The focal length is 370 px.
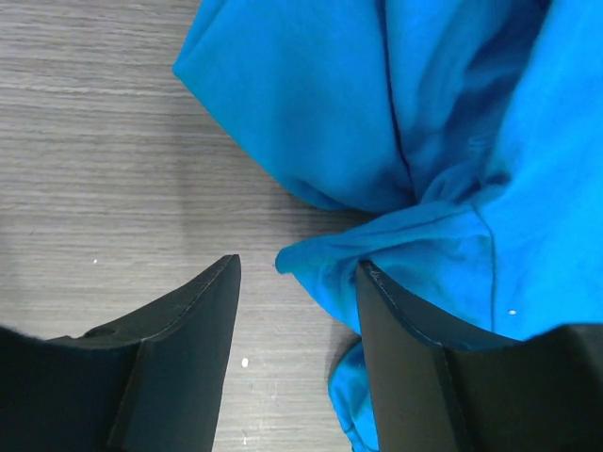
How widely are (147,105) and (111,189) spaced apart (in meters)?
0.042

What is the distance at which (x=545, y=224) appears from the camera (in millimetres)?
126

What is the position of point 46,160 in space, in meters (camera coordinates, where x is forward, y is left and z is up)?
(0.162, 0.114, 0.029)

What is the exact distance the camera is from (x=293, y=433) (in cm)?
23.1

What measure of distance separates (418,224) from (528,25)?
0.232 feet

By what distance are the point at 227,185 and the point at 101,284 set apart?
0.083 meters

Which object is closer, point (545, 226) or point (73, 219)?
point (545, 226)

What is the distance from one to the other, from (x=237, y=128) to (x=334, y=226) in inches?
2.75

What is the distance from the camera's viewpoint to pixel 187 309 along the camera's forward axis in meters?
0.090

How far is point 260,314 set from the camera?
0.198m

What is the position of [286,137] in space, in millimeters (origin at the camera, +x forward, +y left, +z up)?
(141, 6, 33)

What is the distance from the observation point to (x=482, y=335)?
74 millimetres

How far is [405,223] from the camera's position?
0.133 meters

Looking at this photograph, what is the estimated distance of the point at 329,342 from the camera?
208 millimetres

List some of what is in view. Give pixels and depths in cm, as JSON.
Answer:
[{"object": "blue t-shirt", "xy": [377, 114], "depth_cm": 13.5}]

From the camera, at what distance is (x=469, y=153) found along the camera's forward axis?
12.9cm

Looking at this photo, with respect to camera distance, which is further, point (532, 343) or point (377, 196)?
point (377, 196)
